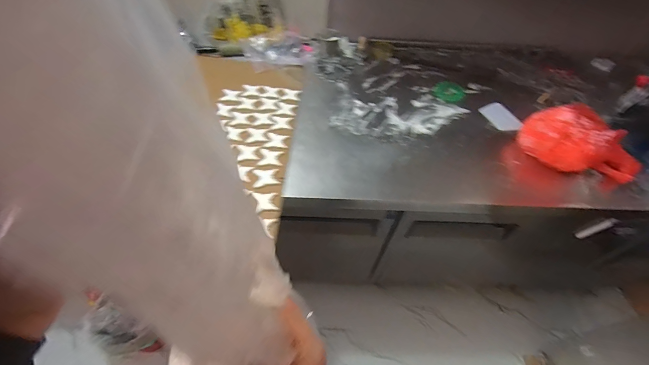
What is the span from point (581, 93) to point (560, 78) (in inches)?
5.32

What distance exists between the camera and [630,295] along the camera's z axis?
1.521 meters

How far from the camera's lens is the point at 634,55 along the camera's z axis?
49.96 inches

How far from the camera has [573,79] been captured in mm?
1211

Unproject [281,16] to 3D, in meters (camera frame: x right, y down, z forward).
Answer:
(-0.173, -0.667, 1.209)

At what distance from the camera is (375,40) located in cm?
126.3

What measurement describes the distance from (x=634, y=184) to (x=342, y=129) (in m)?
0.862

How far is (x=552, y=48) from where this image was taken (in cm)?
128.9

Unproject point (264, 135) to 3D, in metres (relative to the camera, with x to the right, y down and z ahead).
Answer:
(-0.177, -0.139, 0.889)

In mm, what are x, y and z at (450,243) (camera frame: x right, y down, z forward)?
(593, 287, 1413)

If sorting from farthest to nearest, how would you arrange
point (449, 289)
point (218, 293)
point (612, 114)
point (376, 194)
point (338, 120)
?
point (449, 289)
point (612, 114)
point (338, 120)
point (376, 194)
point (218, 293)

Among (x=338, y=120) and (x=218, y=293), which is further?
(x=338, y=120)

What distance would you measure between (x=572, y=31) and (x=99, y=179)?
1.671 meters

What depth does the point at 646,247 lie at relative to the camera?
1041 mm

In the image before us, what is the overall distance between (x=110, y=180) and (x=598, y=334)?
1.535m

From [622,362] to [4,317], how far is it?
151.3cm

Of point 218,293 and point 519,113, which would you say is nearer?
point 218,293

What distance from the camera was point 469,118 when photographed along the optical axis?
3.283 ft

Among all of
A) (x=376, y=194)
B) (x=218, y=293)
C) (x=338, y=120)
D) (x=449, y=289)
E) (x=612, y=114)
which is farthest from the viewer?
(x=449, y=289)

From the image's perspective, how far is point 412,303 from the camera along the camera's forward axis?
1.416m

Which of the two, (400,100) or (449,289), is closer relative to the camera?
(400,100)

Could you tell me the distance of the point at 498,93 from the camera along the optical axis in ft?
3.660

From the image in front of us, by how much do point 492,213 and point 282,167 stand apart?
0.579 metres
